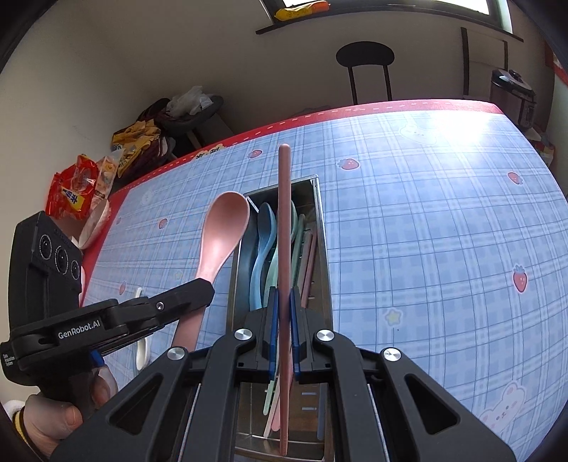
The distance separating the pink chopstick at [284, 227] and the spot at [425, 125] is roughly 339mm.
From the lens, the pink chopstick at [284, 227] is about 114mm away.
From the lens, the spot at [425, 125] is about 274mm away.
